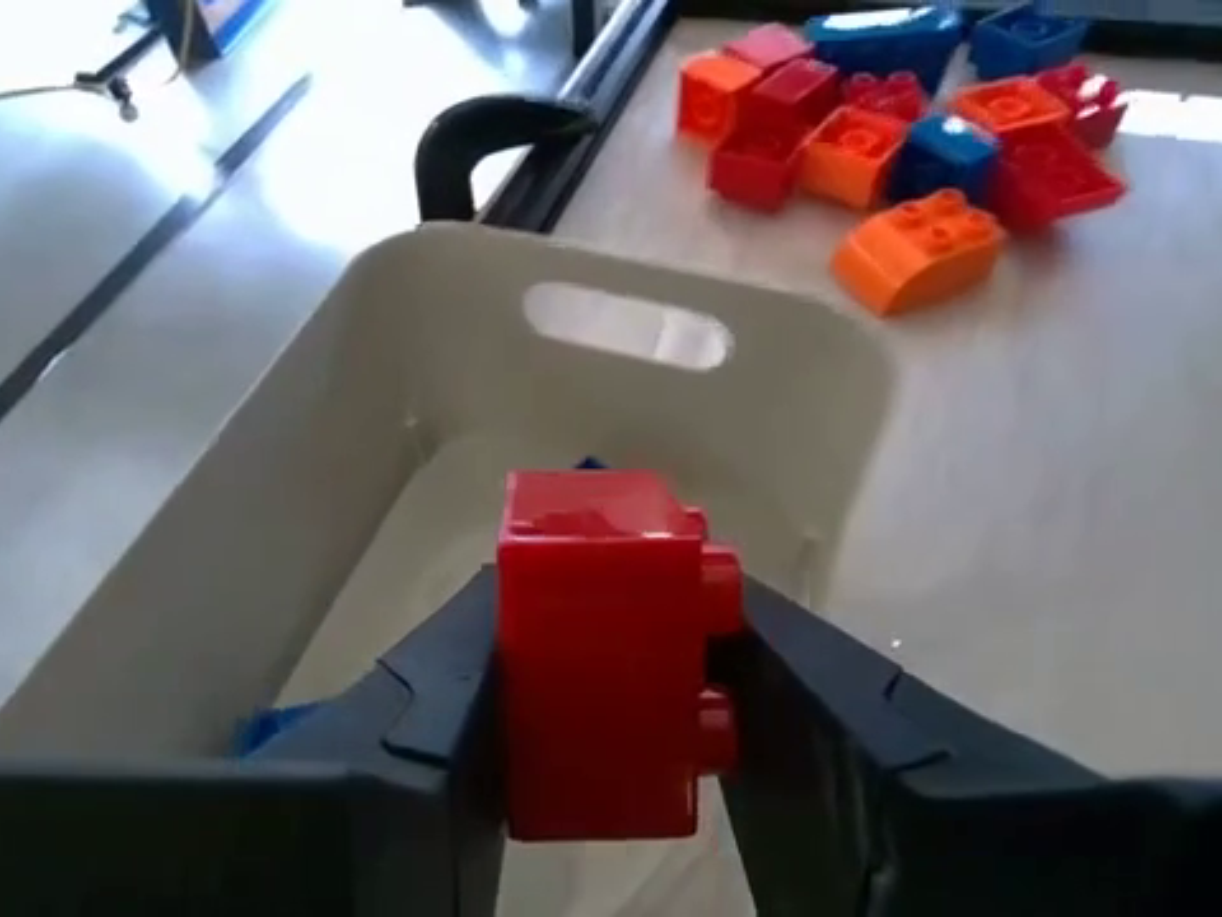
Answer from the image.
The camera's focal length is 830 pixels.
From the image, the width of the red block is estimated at 2.0 cm.
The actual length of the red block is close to 4.2 cm.
